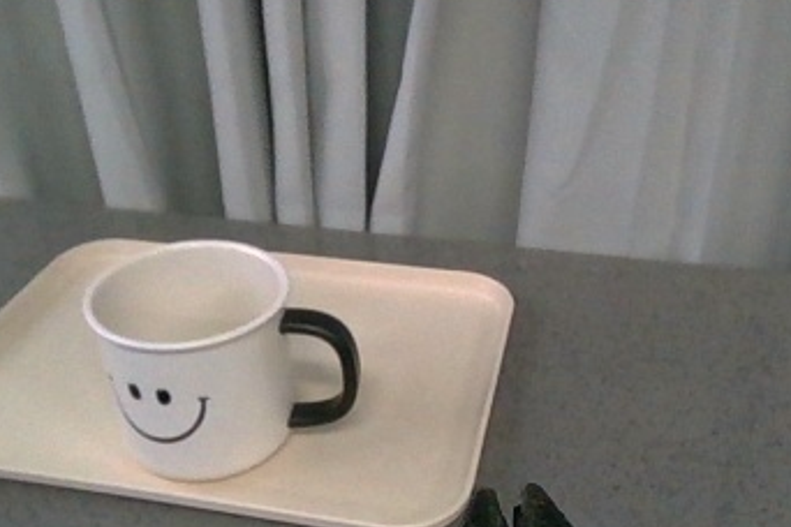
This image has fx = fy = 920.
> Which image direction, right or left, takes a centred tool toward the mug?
left
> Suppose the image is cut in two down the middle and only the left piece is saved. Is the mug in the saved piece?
yes
